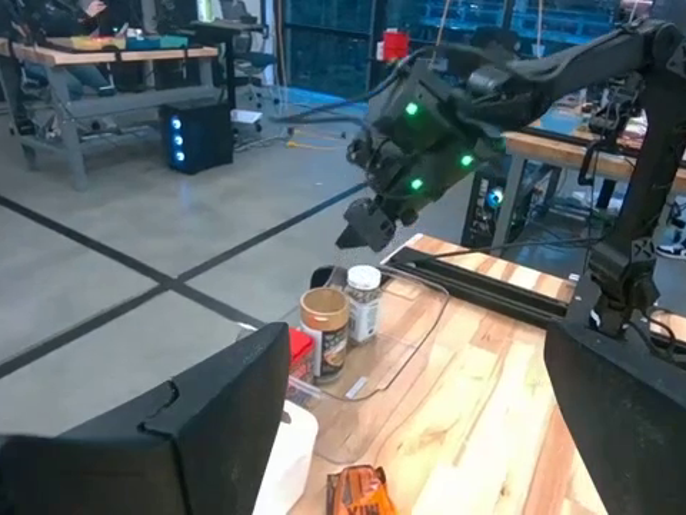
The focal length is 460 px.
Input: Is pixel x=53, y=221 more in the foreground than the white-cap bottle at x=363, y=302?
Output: No
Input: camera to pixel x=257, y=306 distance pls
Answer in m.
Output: About 2.27 m from the camera.
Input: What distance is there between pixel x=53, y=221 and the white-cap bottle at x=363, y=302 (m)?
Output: It's about 2.93 m.
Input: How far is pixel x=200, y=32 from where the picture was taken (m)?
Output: Roughly 3.71 m from the viewpoint.
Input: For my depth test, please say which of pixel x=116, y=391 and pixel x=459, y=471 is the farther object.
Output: My answer is pixel x=116, y=391.
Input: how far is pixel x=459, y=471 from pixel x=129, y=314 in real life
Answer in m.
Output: Looks like 2.00 m.
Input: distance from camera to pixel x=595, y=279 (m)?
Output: That's 0.67 m.
